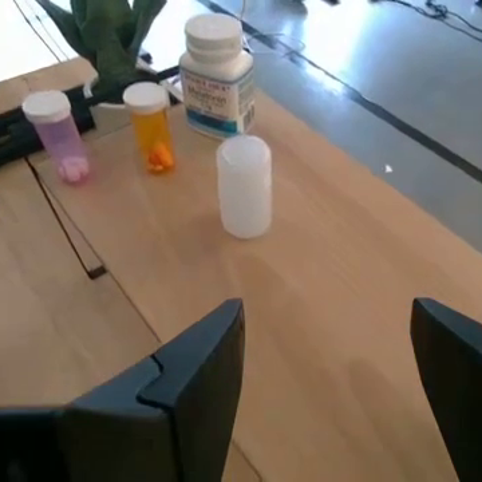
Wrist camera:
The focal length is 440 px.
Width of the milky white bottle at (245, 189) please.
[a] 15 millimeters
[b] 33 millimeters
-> b
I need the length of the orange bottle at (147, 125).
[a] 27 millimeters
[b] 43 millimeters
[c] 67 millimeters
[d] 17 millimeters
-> c
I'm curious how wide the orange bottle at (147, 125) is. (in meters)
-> 0.024 meters
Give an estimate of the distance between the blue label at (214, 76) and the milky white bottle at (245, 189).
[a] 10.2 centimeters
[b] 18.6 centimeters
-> a
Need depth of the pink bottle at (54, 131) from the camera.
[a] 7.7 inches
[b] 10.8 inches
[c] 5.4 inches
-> b
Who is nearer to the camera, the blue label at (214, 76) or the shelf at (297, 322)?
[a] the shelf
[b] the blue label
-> a
